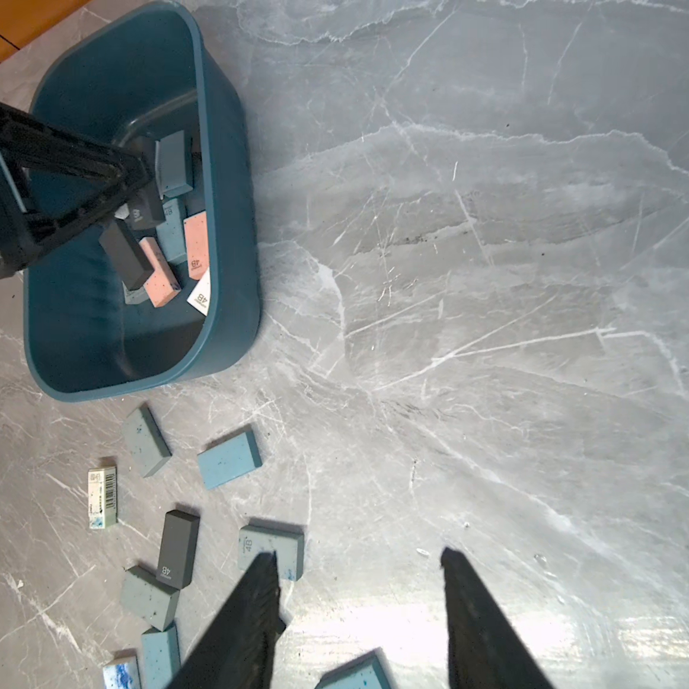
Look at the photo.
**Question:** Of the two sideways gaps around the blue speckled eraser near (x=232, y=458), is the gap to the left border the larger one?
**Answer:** no

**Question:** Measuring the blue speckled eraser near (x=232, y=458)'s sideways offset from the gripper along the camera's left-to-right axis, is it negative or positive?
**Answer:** negative

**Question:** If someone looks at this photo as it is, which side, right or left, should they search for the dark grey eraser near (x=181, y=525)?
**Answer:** left

